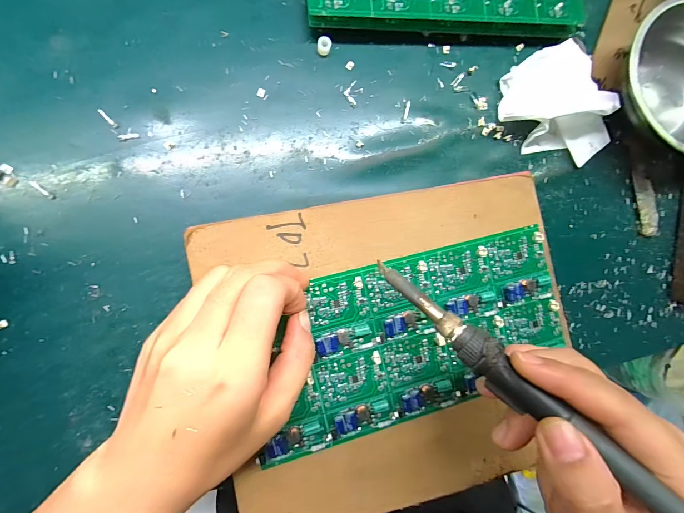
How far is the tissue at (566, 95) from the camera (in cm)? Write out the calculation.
Edges: (511, 67), (584, 165)
Physical span ≈ 9.9 cm
Span in the image = √((584 - 511)² + (165 - 67)²) = 122 px
Focal length ≈ 320 px
Distance = focal length · physical span / span in the image = 320 · 9.9 / 122 = 26.0 cm
